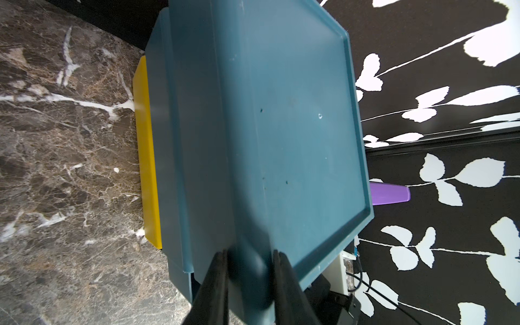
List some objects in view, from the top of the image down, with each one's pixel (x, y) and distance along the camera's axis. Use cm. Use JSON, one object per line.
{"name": "purple plastic object", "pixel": [382, 193], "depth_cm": 54.2}
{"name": "blue plastic bread box", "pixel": [325, 230], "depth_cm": 14.5}

